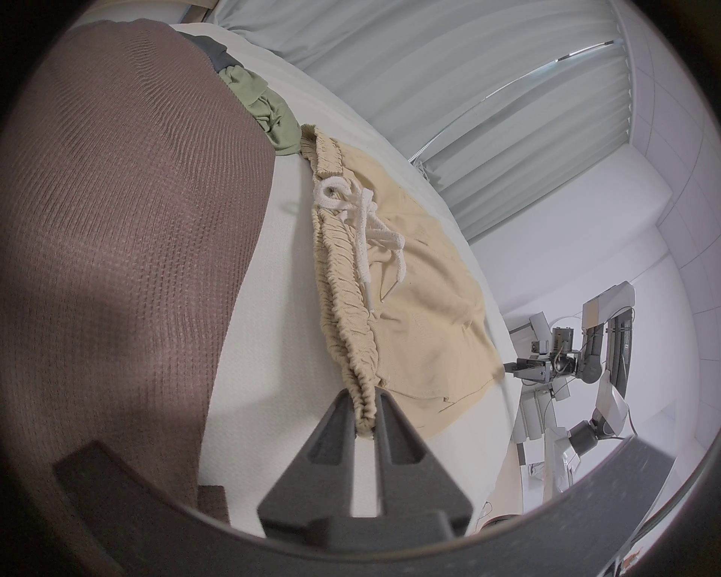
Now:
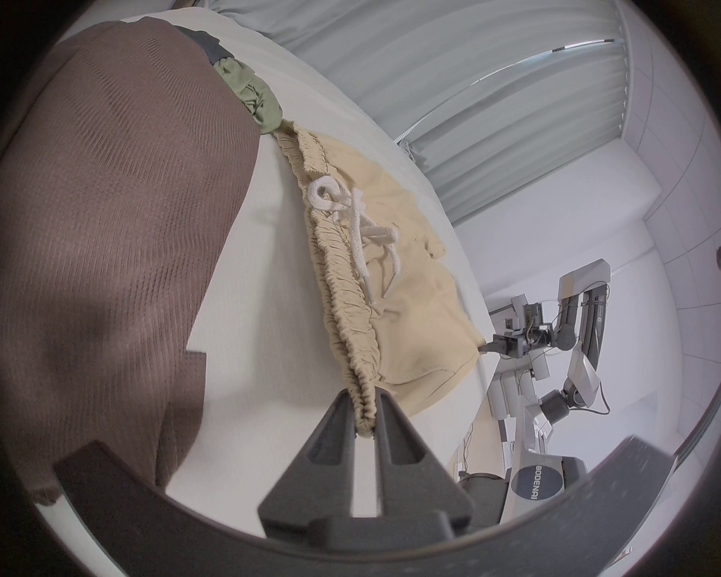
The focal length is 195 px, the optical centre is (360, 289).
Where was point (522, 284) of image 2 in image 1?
[540, 301]
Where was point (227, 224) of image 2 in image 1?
[232, 283]
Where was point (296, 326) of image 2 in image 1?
hidden
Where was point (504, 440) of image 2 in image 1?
[522, 463]
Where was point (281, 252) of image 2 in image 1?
[306, 313]
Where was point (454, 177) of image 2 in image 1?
[469, 195]
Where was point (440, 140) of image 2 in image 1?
[454, 158]
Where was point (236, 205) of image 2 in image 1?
[244, 253]
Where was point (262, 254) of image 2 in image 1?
[282, 319]
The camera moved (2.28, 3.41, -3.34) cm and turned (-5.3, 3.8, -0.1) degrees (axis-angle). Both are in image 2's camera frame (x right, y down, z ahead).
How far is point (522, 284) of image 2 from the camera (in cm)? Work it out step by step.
Same point in image 1: (540, 301)
Lens distortion: too large to triangulate
Estimated depth ≈ 184.0 cm
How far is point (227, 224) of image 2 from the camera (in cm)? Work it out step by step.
Same point in image 1: (232, 283)
Lens distortion: too large to triangulate
Estimated depth ≈ 11.4 cm
